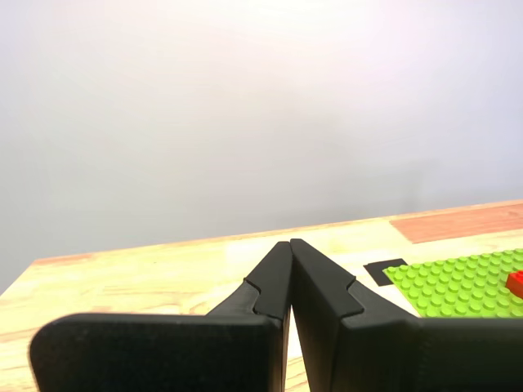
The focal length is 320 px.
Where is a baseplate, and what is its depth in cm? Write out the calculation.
Pixel: (463, 286)
Edges: (394, 283), (505, 283)
Apparent span = 505 - 394 = 111 px
Physical span ≈ 12.4 cm
Depth = focal length * physical span / apparent span = 320 * 12.4 / 111 = 35.7 cm
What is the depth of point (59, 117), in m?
0.890
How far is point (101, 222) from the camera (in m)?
1.005
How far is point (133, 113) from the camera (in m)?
0.913
